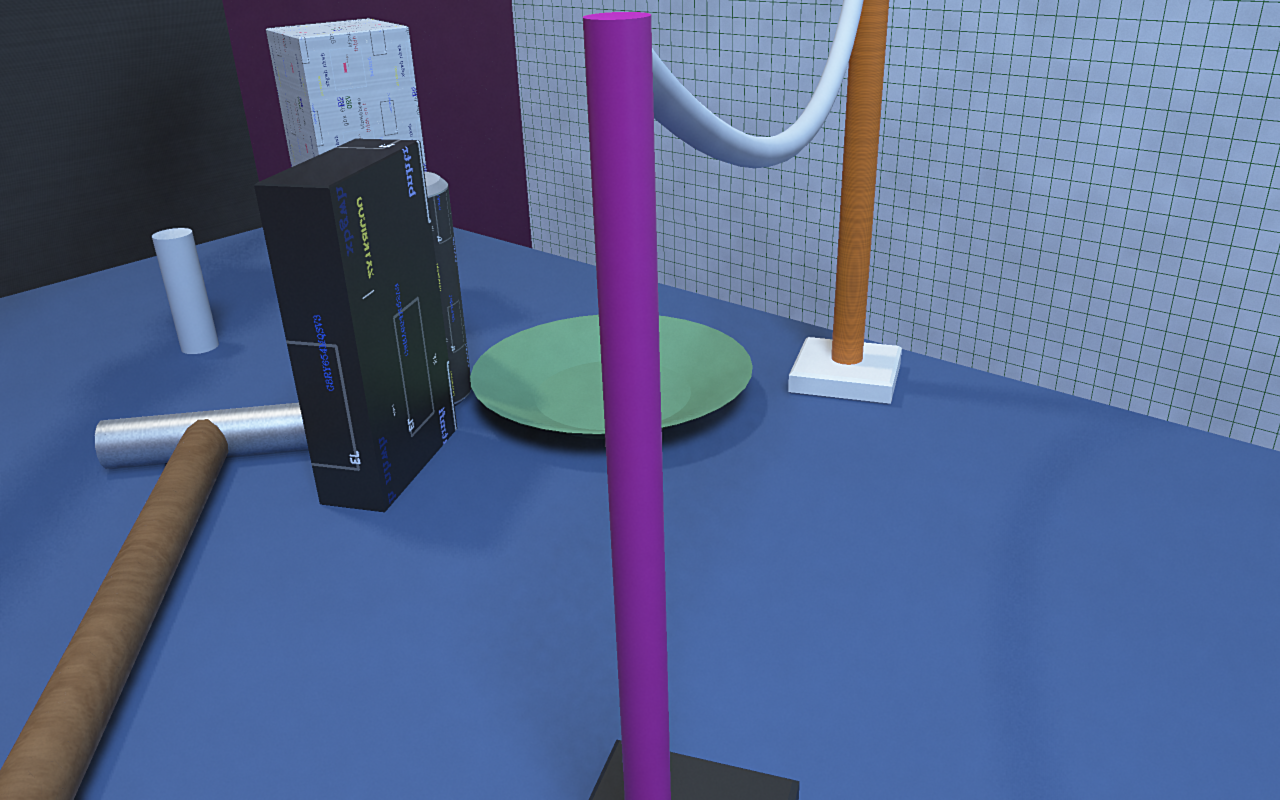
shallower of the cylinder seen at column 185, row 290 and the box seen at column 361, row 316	The box
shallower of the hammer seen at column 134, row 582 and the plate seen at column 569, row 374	The hammer
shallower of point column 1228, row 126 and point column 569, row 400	Point column 569, row 400
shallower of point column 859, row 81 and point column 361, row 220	Point column 361, row 220
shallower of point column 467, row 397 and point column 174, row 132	Point column 467, row 397
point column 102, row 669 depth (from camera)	37.6 cm
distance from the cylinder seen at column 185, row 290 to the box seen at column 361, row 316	27.2 cm
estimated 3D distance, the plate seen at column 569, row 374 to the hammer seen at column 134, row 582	28.6 cm
